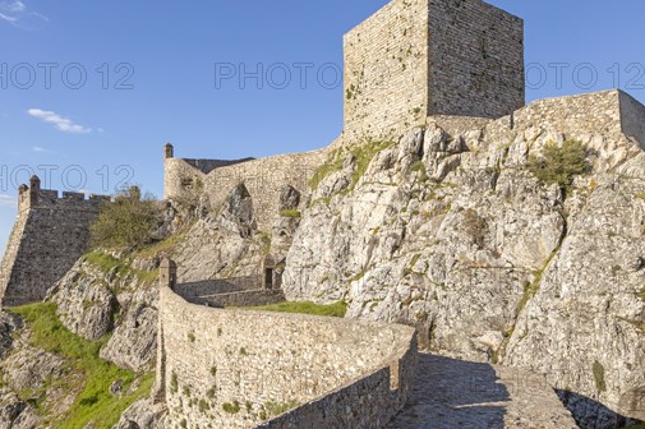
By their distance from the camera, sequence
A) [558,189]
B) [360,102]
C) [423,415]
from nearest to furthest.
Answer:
[423,415] → [558,189] → [360,102]

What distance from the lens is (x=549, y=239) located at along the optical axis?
19881mm

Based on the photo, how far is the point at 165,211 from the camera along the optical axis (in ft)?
159

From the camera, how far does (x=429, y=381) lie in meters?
12.8

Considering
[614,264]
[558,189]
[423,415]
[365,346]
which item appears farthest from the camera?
[558,189]

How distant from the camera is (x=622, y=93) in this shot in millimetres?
21154

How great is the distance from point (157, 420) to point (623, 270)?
19.8 meters

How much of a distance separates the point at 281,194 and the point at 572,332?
83.4ft

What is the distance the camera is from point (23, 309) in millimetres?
42191

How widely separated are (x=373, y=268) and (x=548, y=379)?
10.0 metres

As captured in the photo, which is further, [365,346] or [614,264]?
[614,264]

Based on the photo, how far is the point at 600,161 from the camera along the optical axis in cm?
2066

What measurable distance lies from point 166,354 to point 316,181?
17205 millimetres

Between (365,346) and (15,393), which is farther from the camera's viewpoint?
(15,393)

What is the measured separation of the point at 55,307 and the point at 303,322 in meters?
35.1

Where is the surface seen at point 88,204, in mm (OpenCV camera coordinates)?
(-23591, -975, 51386)

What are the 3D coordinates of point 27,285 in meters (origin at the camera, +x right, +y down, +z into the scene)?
(-27.02, 6.50, 46.84)

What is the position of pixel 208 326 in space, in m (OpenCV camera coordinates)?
(-4.21, 4.15, 18.72)

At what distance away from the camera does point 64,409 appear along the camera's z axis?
3166cm

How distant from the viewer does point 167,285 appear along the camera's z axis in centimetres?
2697

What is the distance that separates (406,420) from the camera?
387 inches

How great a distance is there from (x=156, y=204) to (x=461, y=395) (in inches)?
1659

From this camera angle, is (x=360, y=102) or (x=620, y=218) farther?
(x=360, y=102)
